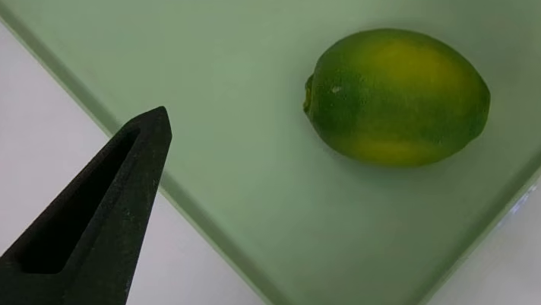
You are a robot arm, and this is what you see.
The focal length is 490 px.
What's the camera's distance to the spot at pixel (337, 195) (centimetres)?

26.9

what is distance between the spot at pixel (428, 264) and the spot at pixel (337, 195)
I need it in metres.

0.059

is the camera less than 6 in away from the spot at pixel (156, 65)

no

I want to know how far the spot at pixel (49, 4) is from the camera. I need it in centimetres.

35.2

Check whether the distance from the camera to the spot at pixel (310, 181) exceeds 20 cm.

yes

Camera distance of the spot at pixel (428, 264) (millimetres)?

249

